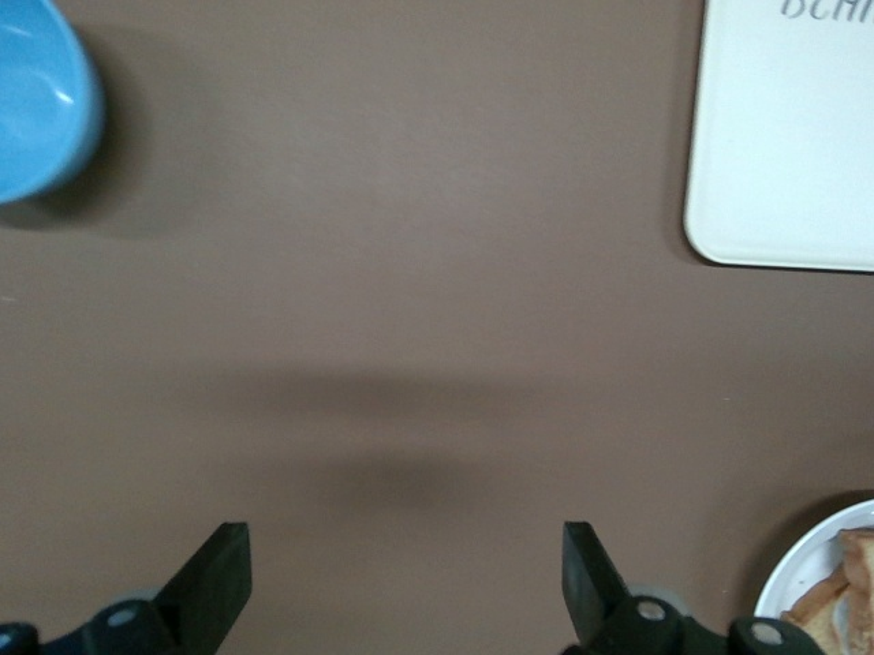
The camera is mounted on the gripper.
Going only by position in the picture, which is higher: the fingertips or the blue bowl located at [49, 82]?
The blue bowl located at [49, 82] is higher in the picture.
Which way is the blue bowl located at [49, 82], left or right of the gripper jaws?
Pretty sure it's left.
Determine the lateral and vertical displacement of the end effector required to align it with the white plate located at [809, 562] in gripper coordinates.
Move 0.310 meters to the right and 0.148 meters down.
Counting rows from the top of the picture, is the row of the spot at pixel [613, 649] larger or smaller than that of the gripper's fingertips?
The row number is larger for the spot at pixel [613, 649].
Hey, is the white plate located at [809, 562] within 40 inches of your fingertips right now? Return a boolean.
True
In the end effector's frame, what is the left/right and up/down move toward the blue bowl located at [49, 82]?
Aligning the claw with the blue bowl located at [49, 82] in the gripper's own frame takes 0.236 meters to the left and 0.205 meters up.
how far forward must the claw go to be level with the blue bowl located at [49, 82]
The blue bowl located at [49, 82]: 0.184 meters.
